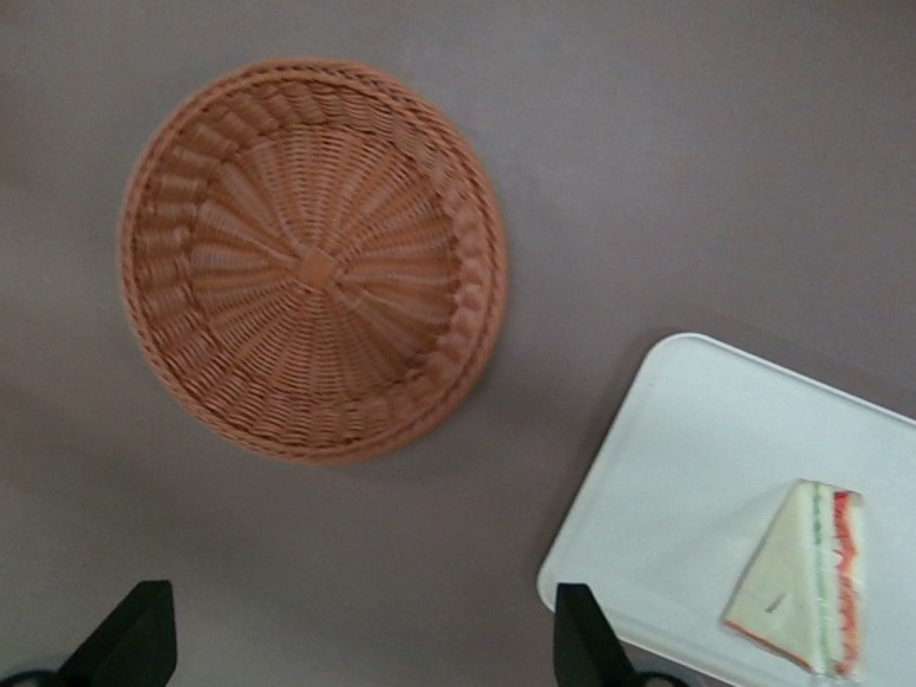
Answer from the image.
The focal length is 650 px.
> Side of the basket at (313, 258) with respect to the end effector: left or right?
I'm going with left.
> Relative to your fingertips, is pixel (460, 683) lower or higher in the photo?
Pixel (460, 683) is lower in the photo.
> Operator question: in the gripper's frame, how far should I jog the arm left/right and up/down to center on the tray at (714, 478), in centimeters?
The sideways and vertical offset from the gripper's axis to the tray at (714, 478) is 25.5 cm to the right and 8.4 cm down.
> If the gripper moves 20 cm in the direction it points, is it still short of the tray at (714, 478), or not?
Yes.
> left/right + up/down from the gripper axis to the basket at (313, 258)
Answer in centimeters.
Move the gripper 6.8 cm to the left and 9.1 cm up.
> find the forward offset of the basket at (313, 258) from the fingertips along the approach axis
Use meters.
0.369 m ahead.
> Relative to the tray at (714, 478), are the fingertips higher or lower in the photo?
In the photo, the fingertips appear lower than the tray at (714, 478).
